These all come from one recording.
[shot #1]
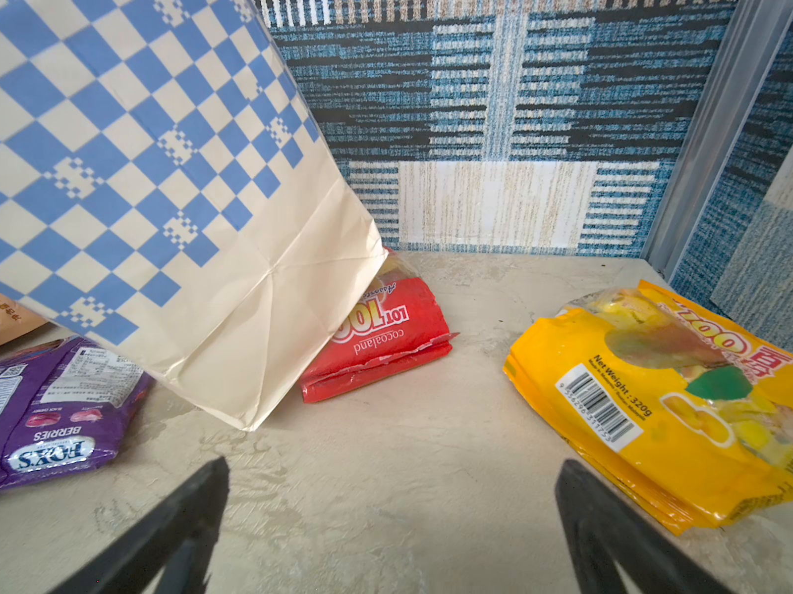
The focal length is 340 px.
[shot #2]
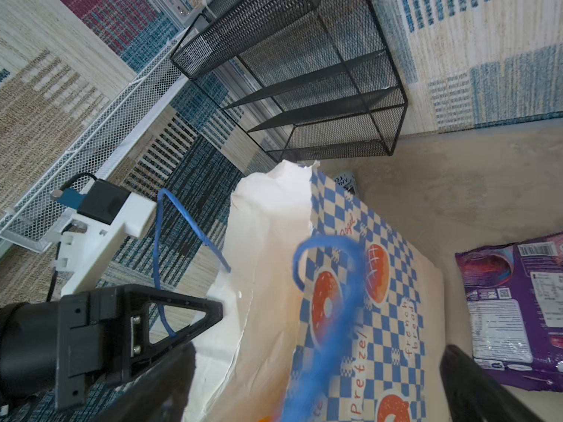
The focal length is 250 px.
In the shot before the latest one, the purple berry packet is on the left.
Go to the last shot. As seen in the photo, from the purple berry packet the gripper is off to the left.
